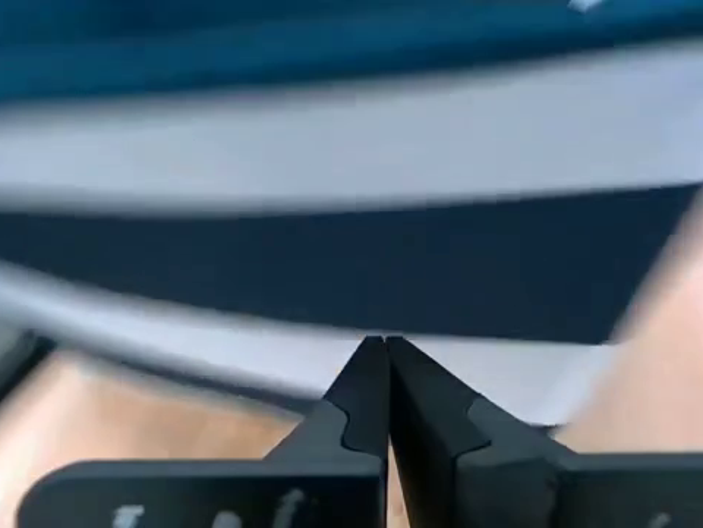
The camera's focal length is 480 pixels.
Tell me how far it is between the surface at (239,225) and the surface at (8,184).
~7.7 cm
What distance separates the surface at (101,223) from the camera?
~14.4 cm
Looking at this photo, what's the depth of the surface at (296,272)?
~13.9 cm
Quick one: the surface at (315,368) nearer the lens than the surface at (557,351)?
no
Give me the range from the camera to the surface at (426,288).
~12.9 cm
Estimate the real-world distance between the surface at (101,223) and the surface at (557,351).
~14.3 cm
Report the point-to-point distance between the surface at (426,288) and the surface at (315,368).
~7.7 cm
